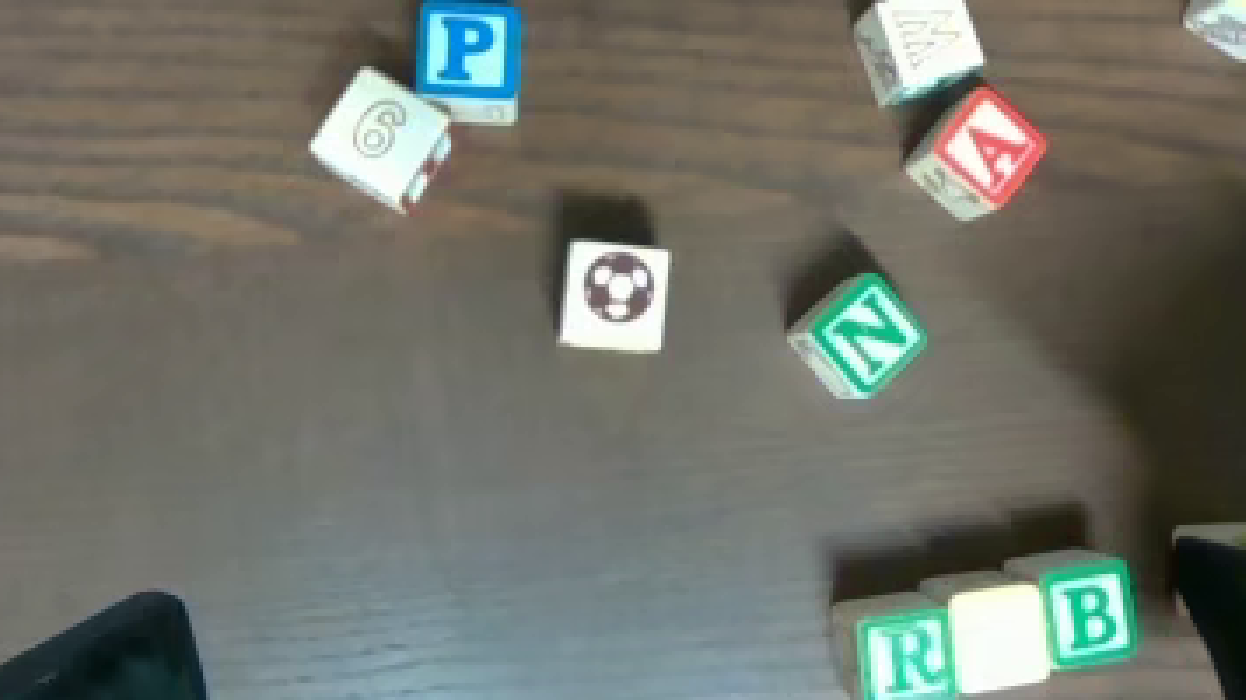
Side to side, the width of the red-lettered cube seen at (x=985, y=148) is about 34 mm.
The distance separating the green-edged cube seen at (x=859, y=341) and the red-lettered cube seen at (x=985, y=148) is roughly 76 mm.
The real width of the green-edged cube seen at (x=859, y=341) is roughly 34 mm.
